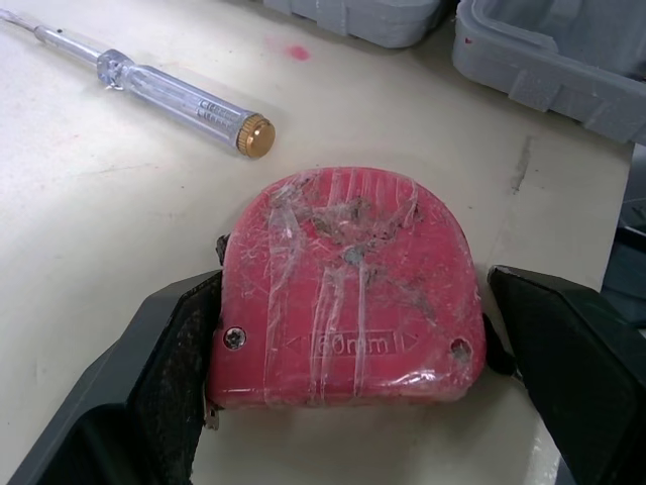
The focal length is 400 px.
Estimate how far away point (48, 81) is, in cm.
13.6
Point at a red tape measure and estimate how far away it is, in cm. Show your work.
Pixel: (343, 288)
Endpoints: (222, 289), (475, 281)
Apparent span = √((475 − 222)² + (289 − 281)²) = 253 px
Physical span ≈ 5.4 cm
Depth = focal length × physical span ÷ apparent span = 400 × 5.4 ÷ 253 = 8.5 cm
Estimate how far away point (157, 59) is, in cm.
14.2
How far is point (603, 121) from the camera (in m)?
0.119
